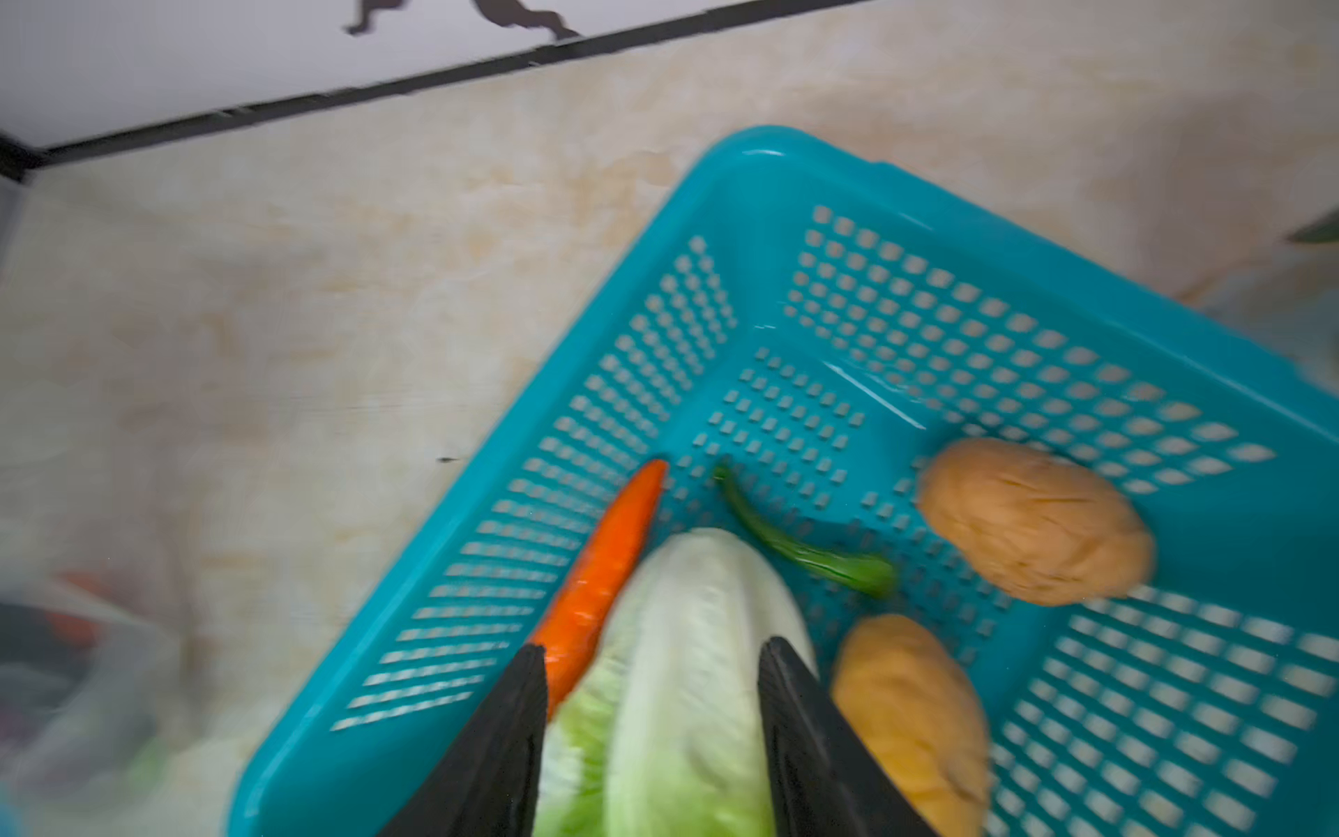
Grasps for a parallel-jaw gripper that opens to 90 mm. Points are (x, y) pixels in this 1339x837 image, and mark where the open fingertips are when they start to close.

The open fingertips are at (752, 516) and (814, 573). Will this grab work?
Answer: No

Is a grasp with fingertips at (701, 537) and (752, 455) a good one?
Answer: No

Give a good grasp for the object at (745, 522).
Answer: [[768, 573], [798, 513]]

